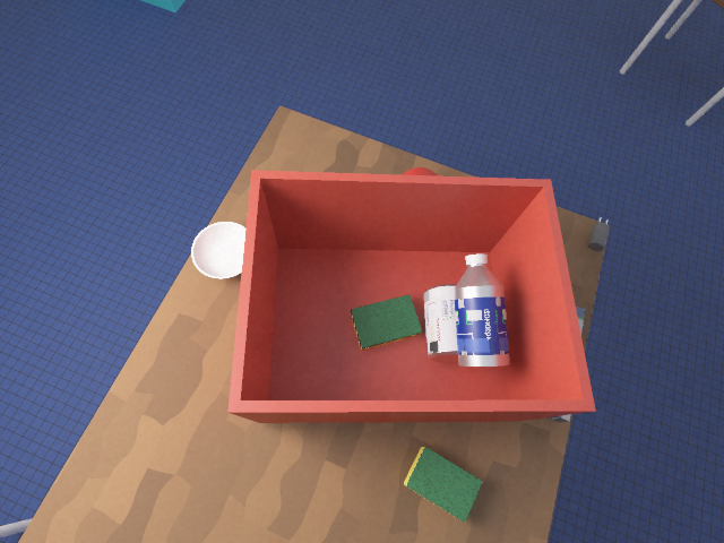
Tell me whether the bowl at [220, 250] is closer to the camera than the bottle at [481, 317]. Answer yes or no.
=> No.
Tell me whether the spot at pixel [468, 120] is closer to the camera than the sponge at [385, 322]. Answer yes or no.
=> No.
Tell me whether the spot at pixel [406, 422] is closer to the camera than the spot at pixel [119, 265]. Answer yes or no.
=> Yes.
